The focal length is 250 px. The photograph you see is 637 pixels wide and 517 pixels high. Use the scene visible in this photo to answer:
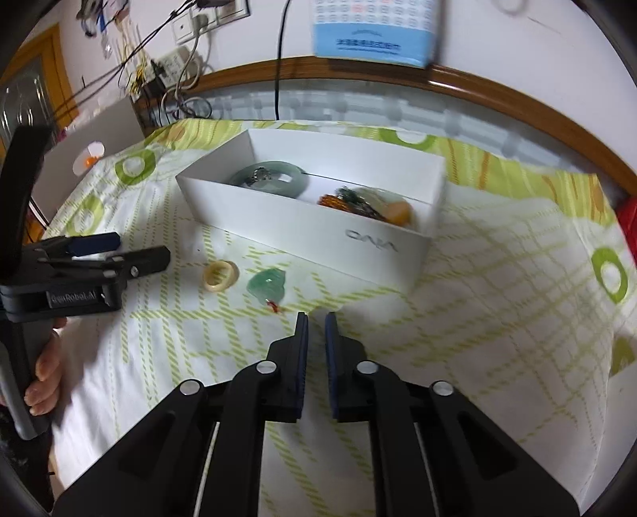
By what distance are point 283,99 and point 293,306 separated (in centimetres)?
41.5

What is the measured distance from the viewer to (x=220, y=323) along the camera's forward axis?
13.2cm

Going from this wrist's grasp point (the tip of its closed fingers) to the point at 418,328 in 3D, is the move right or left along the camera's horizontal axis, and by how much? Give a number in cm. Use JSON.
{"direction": "right", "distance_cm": 5.3}

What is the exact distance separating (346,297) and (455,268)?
0.248 ft

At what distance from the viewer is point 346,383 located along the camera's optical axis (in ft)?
0.248

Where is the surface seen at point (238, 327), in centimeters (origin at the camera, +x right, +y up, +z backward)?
(-4.4, -3.8, -12.9)

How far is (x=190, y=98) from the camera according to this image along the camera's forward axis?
1.425 feet

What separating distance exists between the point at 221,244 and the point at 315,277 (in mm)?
76

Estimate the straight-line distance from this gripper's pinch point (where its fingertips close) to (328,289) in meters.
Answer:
0.024

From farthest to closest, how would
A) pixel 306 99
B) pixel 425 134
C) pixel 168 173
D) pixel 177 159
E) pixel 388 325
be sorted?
pixel 306 99 > pixel 177 159 > pixel 168 173 > pixel 425 134 > pixel 388 325

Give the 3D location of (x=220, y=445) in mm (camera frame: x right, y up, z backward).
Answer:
(-24, -46, -44)

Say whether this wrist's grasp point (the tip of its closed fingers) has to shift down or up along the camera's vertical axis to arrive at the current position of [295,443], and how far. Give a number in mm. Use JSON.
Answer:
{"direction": "down", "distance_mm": 47}

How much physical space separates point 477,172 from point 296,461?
10.85 inches

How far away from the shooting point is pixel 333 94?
13.25 inches

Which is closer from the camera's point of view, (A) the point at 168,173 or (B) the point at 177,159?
(A) the point at 168,173

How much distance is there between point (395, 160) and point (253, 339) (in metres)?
0.162

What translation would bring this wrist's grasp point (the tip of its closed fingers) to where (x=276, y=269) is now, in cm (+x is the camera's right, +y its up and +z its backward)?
(-2.6, 3.1, -2.3)

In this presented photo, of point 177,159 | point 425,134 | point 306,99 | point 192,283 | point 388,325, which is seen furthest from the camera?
point 306,99

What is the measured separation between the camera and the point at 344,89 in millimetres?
321

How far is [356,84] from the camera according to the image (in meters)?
0.305

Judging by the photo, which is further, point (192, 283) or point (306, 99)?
point (306, 99)

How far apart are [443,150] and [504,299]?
17.0 centimetres

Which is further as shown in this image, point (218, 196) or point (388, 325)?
point (218, 196)

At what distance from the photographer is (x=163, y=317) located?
13.6 centimetres

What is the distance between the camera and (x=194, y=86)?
401 mm

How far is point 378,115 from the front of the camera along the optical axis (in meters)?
0.332

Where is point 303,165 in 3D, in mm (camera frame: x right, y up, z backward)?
(-12, 91, -223)
